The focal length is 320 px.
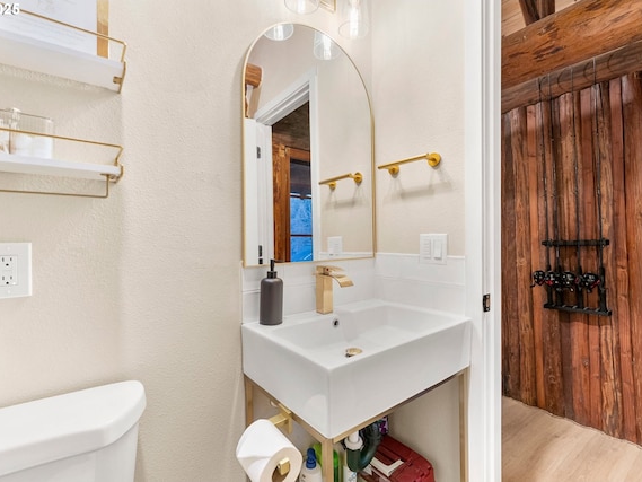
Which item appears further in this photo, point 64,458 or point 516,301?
point 516,301

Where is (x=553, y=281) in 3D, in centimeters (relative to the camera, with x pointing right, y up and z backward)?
(153, -27, -209)

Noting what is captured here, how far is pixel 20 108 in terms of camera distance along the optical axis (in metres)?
0.80

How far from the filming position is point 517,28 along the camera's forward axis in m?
2.33

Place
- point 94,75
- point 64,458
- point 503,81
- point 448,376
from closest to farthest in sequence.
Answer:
point 64,458, point 94,75, point 448,376, point 503,81

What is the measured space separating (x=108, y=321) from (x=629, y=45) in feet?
9.21

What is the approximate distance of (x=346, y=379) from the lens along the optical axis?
0.79 metres

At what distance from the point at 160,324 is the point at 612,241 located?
243cm

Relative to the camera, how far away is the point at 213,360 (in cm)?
107

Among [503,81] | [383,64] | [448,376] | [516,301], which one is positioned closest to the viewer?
[448,376]

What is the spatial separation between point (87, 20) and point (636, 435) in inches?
123

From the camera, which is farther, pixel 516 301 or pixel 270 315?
pixel 516 301

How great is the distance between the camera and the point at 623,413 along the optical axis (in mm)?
1892

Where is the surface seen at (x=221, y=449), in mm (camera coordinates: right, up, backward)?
(-328, -693, -1085)

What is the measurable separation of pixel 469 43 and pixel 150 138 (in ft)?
3.72

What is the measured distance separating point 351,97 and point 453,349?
1.13m

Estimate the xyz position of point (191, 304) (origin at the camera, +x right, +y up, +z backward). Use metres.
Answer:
(-0.40, -0.20, -1.03)

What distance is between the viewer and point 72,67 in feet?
2.67

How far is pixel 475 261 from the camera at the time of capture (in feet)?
3.78

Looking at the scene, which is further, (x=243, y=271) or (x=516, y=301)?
(x=516, y=301)

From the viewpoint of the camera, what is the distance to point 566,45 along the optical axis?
5.40ft

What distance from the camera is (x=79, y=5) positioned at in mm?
832

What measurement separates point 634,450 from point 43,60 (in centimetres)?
312
